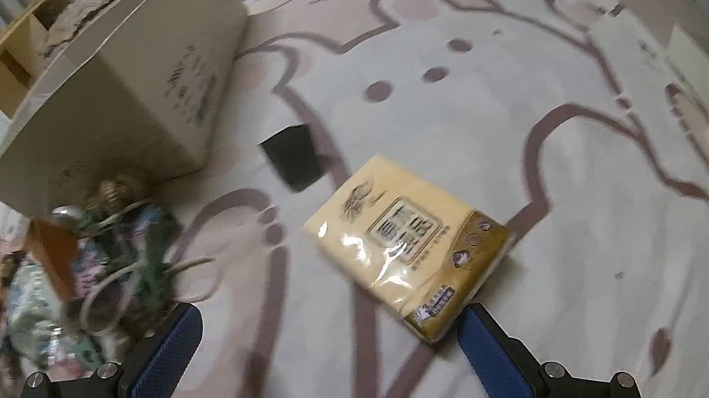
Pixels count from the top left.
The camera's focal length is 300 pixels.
**I'm trying to figure out which is smaller in real life, the yellow tissue pack or the black square. Which is it?**
black square

**How does the black square compare with the yellow tissue pack in distance from the camera? Answer closer or farther.**
farther

**Going by the photo, to move the yellow tissue pack to where the black square is, would you go right or left?**
left

